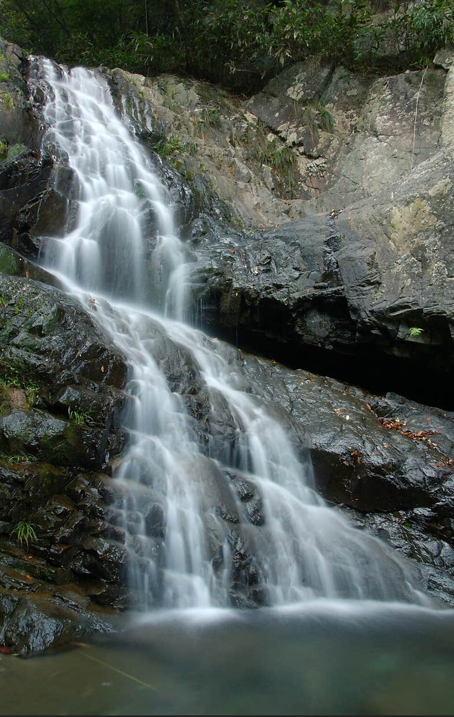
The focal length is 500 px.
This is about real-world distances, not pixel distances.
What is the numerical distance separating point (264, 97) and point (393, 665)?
13883 mm

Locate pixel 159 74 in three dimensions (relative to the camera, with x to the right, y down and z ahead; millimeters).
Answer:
(-1974, -8274, 14525)

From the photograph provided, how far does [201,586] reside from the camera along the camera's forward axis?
15.4 ft

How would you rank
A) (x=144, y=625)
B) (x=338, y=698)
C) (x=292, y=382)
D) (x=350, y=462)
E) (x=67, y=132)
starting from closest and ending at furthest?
(x=338, y=698), (x=144, y=625), (x=350, y=462), (x=292, y=382), (x=67, y=132)

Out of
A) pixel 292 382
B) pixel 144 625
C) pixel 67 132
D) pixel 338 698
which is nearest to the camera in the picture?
pixel 338 698

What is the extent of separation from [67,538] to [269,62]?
1404 cm

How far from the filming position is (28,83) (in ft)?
34.7

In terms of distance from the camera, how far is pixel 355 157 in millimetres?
11884

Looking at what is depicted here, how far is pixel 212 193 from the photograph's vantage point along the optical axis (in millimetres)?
10423

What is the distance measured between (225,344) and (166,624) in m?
4.65

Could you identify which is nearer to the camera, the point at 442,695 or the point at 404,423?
the point at 442,695

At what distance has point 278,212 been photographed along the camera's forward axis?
36.7ft

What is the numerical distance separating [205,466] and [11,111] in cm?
778

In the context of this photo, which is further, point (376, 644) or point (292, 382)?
point (292, 382)

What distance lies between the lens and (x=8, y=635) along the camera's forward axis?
11.6 ft

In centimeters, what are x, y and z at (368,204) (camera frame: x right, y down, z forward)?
(238, -259, 832)

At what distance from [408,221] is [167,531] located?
5.74 meters

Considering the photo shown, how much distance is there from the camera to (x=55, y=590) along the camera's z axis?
160 inches

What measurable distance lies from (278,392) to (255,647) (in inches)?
158

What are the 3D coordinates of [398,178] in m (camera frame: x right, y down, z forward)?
(3.87, -4.06, 11.15)

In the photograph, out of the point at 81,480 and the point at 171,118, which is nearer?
the point at 81,480

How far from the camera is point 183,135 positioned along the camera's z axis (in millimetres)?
11636

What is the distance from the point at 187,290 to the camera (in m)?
8.50
